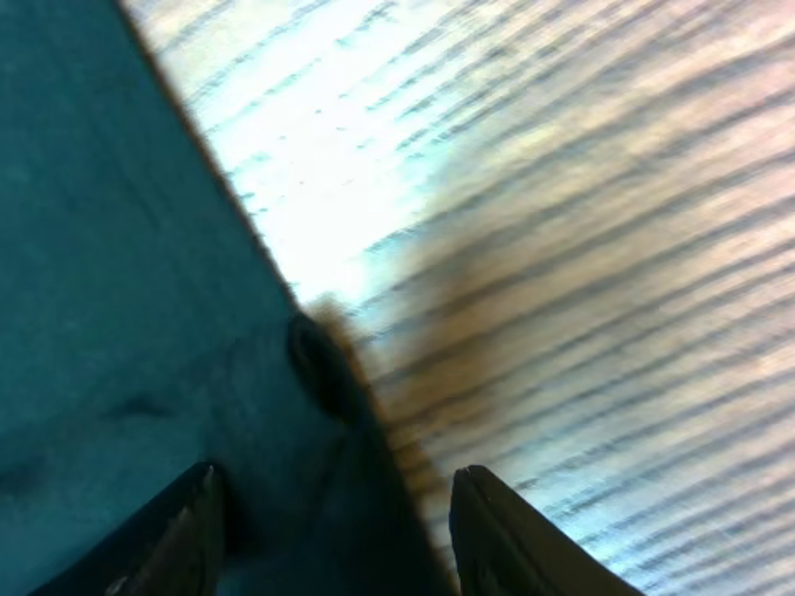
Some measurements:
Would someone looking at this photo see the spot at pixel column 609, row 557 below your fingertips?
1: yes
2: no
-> 1
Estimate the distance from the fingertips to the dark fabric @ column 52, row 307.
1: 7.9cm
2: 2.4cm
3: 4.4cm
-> 1
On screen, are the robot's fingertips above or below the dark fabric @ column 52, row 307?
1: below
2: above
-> 1
